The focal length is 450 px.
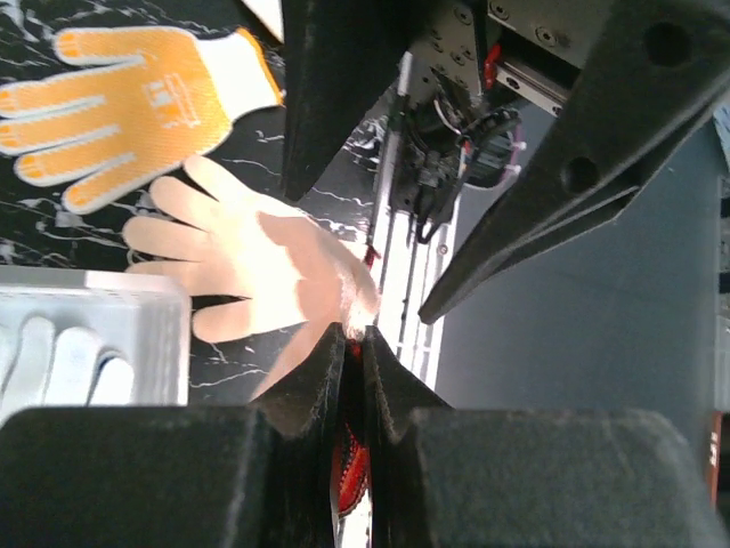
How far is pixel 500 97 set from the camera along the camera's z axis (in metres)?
0.348

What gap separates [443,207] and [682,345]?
0.386 metres

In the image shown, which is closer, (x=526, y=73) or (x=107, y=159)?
(x=526, y=73)

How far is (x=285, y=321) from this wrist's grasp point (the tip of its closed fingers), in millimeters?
262

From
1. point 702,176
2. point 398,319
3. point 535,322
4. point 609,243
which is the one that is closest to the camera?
point 398,319

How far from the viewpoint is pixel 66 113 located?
363 millimetres

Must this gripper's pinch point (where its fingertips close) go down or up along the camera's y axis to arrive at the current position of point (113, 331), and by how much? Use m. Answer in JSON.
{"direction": "down", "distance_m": 0.024}

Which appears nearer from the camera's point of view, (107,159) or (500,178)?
(107,159)

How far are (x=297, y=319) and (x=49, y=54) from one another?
304mm

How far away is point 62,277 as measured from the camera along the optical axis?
0.280 metres

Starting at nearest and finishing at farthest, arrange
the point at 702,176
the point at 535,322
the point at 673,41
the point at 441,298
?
the point at 673,41
the point at 441,298
the point at 535,322
the point at 702,176

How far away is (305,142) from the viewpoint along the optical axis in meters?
0.164

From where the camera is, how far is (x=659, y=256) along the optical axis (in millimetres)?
581

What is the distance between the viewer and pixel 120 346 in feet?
1.168

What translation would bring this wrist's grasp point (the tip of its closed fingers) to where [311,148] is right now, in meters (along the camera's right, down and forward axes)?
(-0.016, -0.068, 0.021)

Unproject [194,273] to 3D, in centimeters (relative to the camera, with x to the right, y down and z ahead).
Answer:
(-13.8, -0.4, 38.1)

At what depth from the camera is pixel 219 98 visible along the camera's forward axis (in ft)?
1.326

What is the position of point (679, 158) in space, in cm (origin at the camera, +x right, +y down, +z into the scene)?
(45.1, -16.7, 61.7)

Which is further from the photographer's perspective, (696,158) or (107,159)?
(696,158)

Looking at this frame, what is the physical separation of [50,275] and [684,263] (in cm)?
71.1

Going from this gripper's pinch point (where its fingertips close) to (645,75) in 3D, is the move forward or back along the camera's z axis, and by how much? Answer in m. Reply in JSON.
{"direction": "back", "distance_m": 0.073}

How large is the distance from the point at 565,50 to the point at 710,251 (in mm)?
670

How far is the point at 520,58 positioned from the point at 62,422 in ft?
0.535

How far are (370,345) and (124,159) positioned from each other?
1.122 feet

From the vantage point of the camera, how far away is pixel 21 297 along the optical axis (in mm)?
328

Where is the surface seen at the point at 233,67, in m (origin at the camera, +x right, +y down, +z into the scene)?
(-0.114, -0.194, 0.410)

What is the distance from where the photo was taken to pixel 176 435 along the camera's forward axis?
0.033 meters
